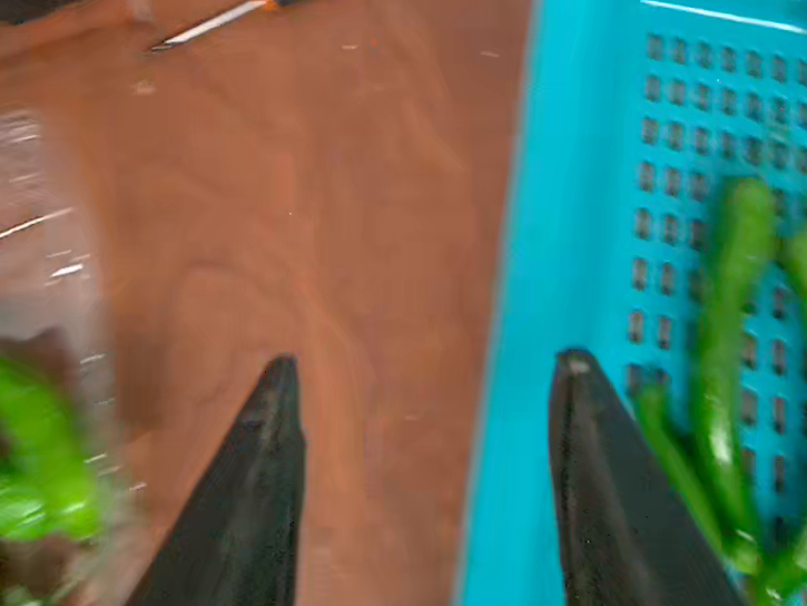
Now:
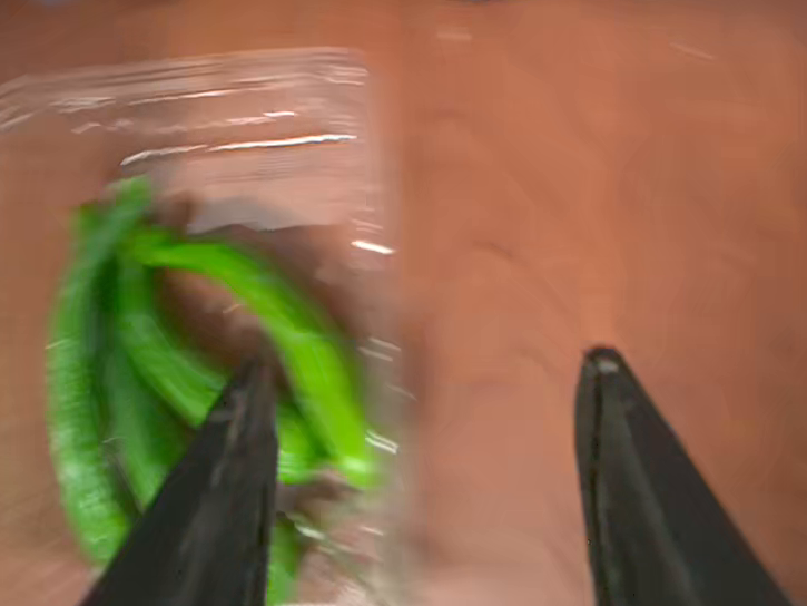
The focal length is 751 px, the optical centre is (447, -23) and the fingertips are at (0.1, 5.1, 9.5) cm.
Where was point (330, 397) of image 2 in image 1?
[48, 447]
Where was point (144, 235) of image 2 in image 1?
out of view
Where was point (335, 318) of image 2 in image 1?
[56, 380]
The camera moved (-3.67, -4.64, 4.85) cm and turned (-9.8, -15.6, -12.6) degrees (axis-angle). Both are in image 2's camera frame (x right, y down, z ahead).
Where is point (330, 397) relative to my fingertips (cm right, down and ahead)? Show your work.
Match in image 1: (48, 447)
Lens distortion: small
Corrected for the turn = (48, 447) rotated by (9.8, 15.6, 12.6) degrees = (238, 188)
Parallax in y = 188 - 397 = -209 px
Pixels from centre = 188 - (-23) = 211 px
Depth = (focal length * move down - pixels from centre * move ahead) / parallax = (751 * (-4.64) - 211 * 4.85) / (-209) = (-3484.64 - 1023.35) / (-209) = -4507.99 / (-209) = 21.6 cm
Right of the camera ~ -3.4 cm
Down from the camera ~ 11.3 cm
Offset = (right, down, depth) - fingertips = (-3.4, 11.3, 21.6) - (0.1, 5.1, 9.5) = (-3.5, 6.2, 12.1) cm
Is that point where the fingertips would close? no
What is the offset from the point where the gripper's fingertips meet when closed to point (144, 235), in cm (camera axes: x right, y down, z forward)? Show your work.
Match in image 1: out of view, so can't triangulate
Estimated depth ~ 23.3 cm
Right of the camera ~ -9.4 cm
Down from the camera ~ 7.5 cm
Offset = (right, down, depth) - fingertips = (-9.4, 7.5, 23.3) - (0.1, 5.1, 9.5) = (-9.5, 2.4, 13.8) cm
Is that point where the fingertips would close? no
